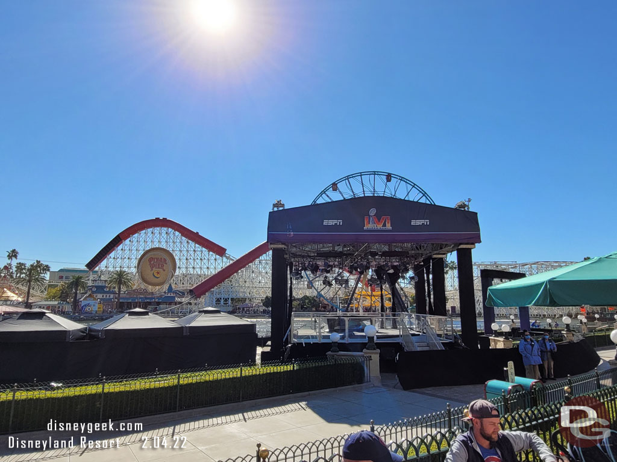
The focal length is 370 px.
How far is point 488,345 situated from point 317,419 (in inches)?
548

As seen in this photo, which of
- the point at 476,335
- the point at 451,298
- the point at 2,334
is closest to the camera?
the point at 2,334

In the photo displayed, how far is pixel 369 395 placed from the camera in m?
10.8

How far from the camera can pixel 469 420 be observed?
333 cm

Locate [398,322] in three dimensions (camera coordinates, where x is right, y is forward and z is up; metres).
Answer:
(3.77, 15.64, -3.82)

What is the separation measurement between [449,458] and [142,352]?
11.8 metres

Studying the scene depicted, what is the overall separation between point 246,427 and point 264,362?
211 inches

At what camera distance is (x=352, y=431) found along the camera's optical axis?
7.51 metres

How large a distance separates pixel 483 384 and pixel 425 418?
8.46 metres

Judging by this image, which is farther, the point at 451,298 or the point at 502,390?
the point at 451,298

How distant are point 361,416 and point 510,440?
596cm

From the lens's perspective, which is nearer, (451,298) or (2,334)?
(2,334)

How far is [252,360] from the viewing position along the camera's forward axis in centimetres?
1538

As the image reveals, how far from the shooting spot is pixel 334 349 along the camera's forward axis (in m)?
13.4

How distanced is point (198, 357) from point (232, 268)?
152 ft

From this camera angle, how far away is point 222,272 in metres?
59.2

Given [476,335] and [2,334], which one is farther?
[476,335]

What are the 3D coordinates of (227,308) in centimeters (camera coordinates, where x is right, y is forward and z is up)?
(-1692, 7800, -1629)

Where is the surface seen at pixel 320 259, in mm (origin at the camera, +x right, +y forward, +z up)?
(650, 20672, -1584)

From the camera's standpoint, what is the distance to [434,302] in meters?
20.2

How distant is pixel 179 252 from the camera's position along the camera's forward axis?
2793 inches

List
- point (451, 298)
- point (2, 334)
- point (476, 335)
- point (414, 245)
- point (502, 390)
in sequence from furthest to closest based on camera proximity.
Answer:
point (451, 298) → point (414, 245) → point (476, 335) → point (2, 334) → point (502, 390)

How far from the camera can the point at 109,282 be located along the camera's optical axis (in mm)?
72562
